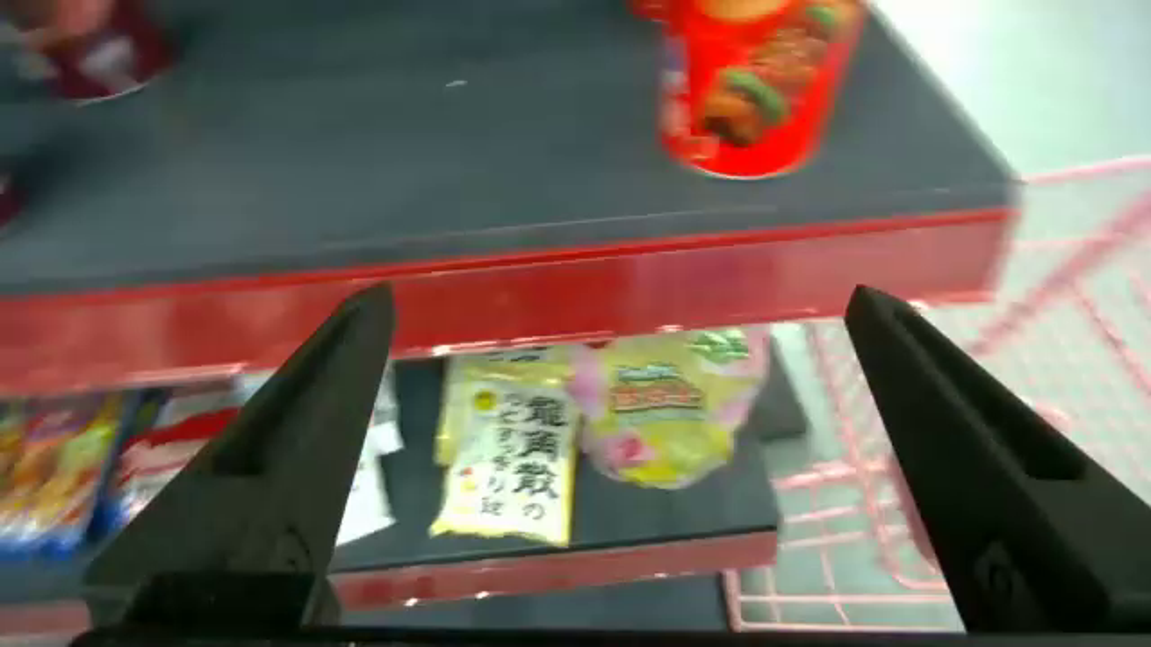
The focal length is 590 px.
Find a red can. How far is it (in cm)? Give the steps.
Location: (758, 53)
Edge pixels: (662, 88), (837, 88)
Apparent span = 837 - 662 = 175 px
Real span ~ 6.2 cm
Depth = focal length * real span / apparent span = 590 * 6.2 / 175 = 20.9 cm
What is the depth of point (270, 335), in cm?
23.2
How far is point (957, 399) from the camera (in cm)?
9.2
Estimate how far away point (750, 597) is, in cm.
86.0
